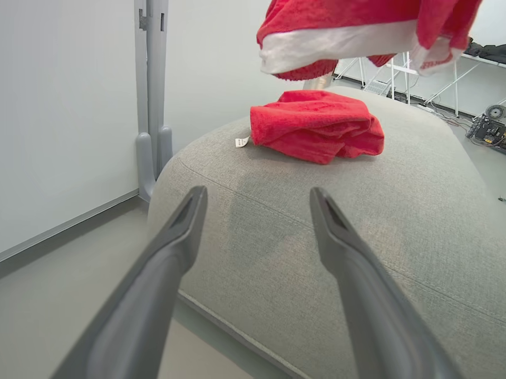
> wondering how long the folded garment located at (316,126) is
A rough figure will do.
about 20 centimetres
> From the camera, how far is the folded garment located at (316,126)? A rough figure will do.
about 34 centimetres
